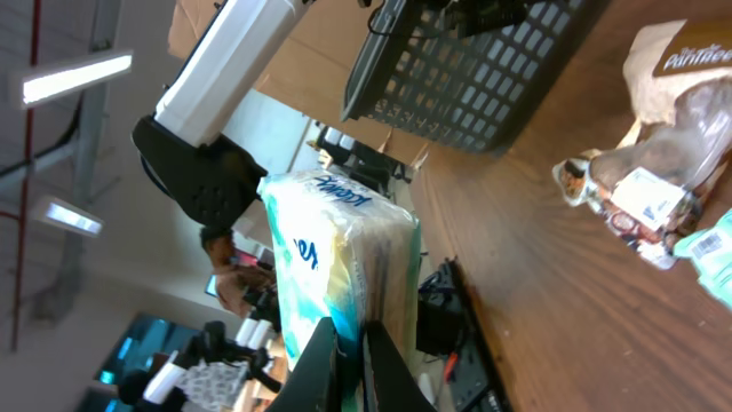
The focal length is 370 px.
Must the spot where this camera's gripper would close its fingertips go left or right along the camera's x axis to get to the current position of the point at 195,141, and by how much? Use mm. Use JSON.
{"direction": "left", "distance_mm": 171}

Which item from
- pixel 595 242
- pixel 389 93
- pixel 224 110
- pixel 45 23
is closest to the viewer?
pixel 224 110

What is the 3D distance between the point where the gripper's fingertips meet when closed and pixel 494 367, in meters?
0.431

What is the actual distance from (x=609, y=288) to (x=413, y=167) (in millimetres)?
726

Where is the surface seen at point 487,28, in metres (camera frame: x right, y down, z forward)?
(0.144, -0.203, 0.425)

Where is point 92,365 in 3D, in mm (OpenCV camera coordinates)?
(-3090, 1845, 4183)

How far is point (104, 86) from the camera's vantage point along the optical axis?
137.89 inches

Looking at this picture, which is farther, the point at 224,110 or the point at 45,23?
the point at 45,23

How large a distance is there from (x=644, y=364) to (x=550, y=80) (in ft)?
1.404

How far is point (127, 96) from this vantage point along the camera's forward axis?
3589 millimetres

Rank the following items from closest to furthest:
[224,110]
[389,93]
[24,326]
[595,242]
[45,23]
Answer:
[224,110] < [595,242] < [389,93] < [45,23] < [24,326]

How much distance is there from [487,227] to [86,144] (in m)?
4.262

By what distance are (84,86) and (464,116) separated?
3.187m

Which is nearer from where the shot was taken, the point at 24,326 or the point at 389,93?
the point at 389,93

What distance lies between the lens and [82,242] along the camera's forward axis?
417.1 centimetres

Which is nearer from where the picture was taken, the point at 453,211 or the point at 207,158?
the point at 207,158

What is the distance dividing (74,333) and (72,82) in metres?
3.294

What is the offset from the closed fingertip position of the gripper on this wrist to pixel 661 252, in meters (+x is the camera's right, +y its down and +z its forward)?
(0.258, 0.007, 0.221)

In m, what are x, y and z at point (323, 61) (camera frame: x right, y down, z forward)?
(-0.095, -0.342, 0.887)

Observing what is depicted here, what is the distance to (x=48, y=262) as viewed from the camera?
399.6cm

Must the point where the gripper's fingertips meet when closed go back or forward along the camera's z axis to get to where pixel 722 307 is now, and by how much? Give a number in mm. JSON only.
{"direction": "forward", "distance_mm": 176}

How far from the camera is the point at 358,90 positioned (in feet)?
1.777

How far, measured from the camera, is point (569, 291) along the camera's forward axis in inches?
15.80

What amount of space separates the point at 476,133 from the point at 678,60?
0.298m

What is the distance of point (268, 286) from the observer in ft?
6.294

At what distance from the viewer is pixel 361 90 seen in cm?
54.1

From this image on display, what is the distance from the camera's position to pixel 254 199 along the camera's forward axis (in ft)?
1.320
